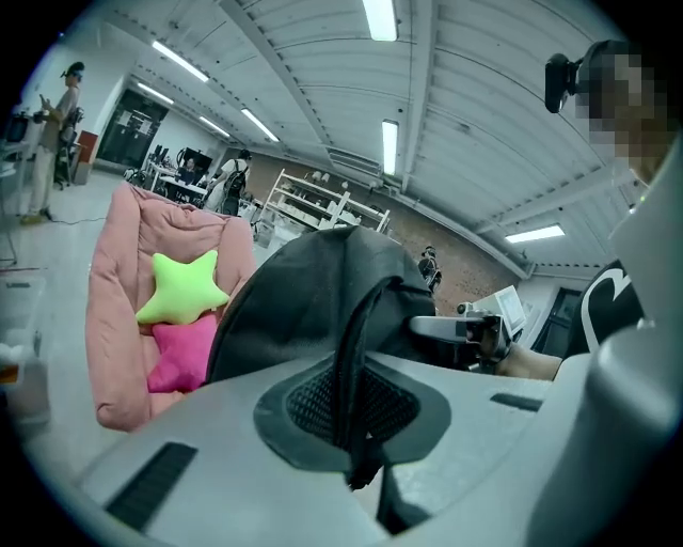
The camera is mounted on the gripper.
[INFO] sensor-to-surface at [459, 373] distance: 0.06 metres.
[INFO] the surface at [267, 184] vs the surface at [445, 178] depth delta: 1.77 metres.
[INFO] the surface at [409, 149] or the surface at [193, 282] farther away: The surface at [409, 149].
